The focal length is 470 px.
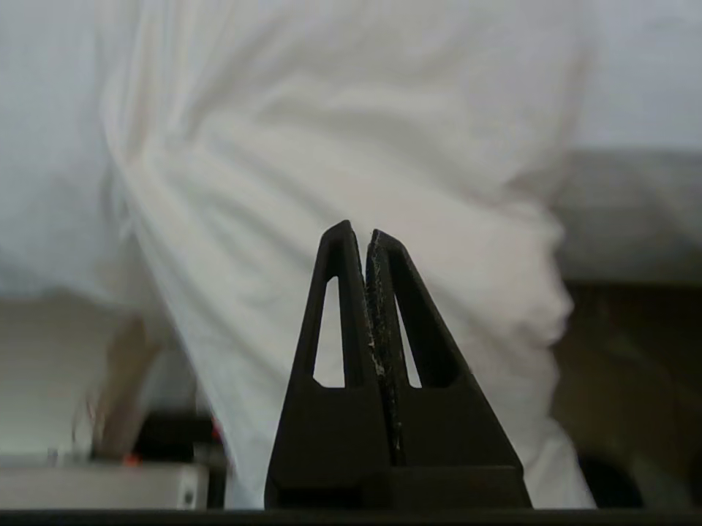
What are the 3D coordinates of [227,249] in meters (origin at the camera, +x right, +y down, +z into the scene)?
(-0.088, -0.009, 0.334)

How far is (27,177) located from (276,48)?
27.3 cm

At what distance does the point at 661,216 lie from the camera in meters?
0.359

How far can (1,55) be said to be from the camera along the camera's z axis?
17.65 inches

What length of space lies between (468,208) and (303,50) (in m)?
0.147

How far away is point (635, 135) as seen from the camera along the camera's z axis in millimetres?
322

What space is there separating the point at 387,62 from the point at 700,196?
0.766ft

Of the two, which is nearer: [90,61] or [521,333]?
[521,333]

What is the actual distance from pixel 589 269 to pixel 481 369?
21.1cm

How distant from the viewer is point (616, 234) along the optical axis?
39.3 cm

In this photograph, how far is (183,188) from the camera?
1.089 ft

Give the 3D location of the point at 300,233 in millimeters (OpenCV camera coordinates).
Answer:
(-34, -19, 313)

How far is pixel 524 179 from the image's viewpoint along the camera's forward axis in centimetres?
29.1

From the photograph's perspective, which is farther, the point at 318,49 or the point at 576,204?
the point at 576,204

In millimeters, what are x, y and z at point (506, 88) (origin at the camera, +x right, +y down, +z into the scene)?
(91, -103, 285)

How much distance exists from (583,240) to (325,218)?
0.787ft

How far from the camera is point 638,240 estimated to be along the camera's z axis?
0.392m

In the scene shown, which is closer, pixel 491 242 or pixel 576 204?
pixel 491 242

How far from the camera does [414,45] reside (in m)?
0.293

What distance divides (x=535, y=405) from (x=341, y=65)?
255 millimetres

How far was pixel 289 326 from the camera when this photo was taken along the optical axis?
0.337m
